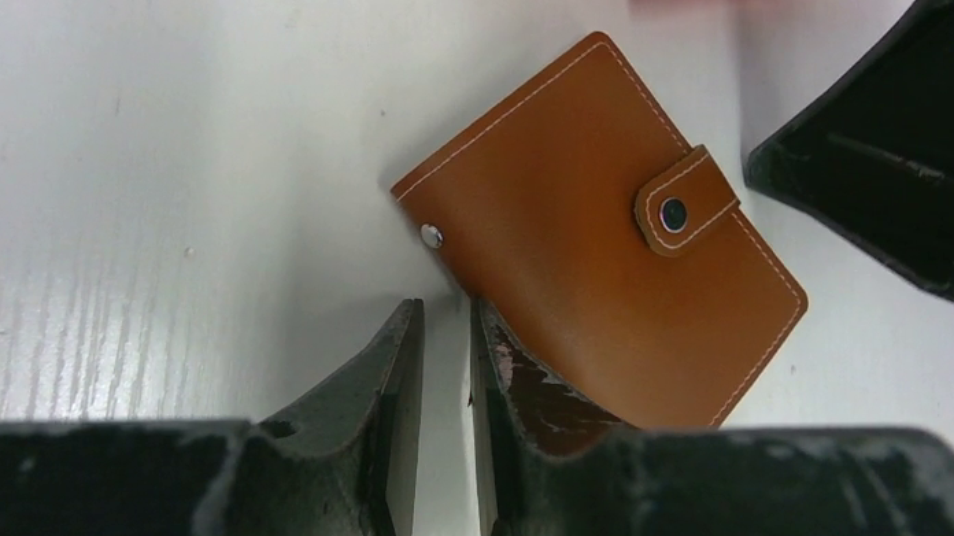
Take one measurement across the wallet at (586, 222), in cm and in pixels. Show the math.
Physical size ≈ 10.7 cm
Edges: (490, 109), (739, 400)
Size in pixels = √((739 - 490)² + (400 - 109)²) = 383 px
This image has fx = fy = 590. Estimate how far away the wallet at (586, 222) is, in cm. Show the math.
Distance from the camera = focal length · physical size / size in pixels = 590 · 10.7 / 383 = 16.5 cm
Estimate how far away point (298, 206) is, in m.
0.148
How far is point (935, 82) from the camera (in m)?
0.130
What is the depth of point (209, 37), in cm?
14.7
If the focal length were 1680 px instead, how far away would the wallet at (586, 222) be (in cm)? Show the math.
Distance from the camera = focal length · physical size / size in pixels = 1680 · 10.7 / 383 = 46.9 cm
